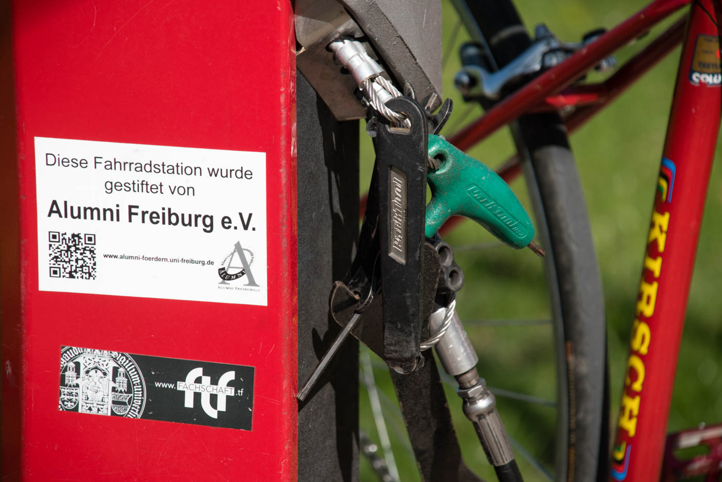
- estimated depth of the white sticker at (150, 222): 46.5cm
- estimated depth of the green t-handle hex wrench: 47.2cm
- estimated depth of the chrome metal fitting at (487, 424): 50.2cm
